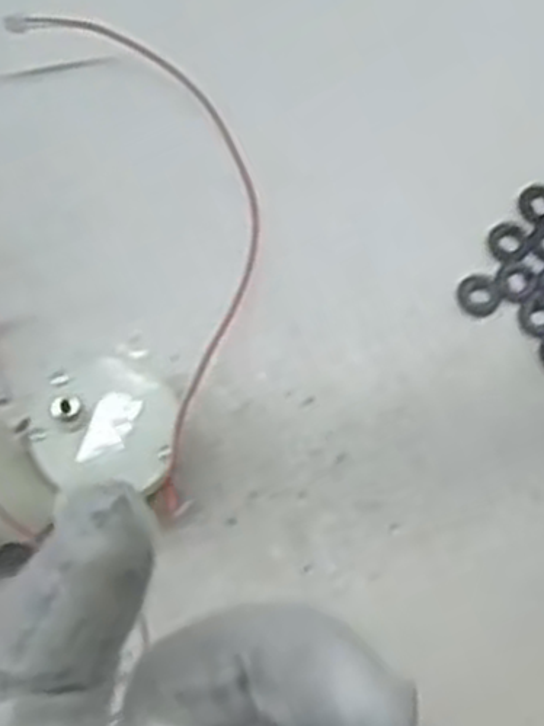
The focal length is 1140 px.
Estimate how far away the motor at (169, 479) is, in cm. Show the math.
Opposite edges: (16, 14), (176, 516)
Physical size ~ 12.3 cm
Size in the image = sqrt((176 - 16)**2 + (516 - 14)**2) = 527 px
Distance from the camera = focal length * physical size / size in the image = 1140 * 12.3 / 527 = 26.6 cm
